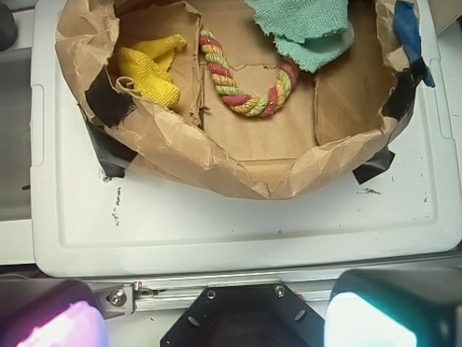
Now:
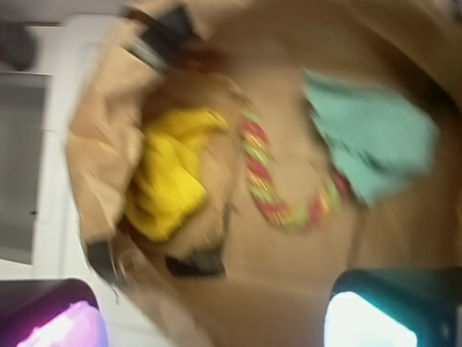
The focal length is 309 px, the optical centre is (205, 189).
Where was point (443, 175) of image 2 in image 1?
[372, 50]
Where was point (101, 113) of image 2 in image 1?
[84, 6]
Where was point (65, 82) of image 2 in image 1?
[46, 45]
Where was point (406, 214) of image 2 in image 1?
[351, 89]
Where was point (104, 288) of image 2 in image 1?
[103, 212]
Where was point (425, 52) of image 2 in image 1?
out of view
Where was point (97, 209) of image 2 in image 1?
[92, 60]
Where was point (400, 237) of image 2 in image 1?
[352, 107]
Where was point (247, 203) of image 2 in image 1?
[217, 103]
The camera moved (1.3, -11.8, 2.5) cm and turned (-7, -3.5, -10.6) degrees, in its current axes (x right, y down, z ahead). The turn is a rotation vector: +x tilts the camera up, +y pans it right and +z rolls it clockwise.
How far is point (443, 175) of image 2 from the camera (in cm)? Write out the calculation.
Same point in image 1: (372, 50)
Lens distortion: too large to triangulate
Estimated depth ≈ 22.6 cm
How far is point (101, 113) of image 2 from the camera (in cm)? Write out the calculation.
Same point in image 1: (84, 6)
Lens distortion: too large to triangulate
Estimated depth ≈ 15.9 cm
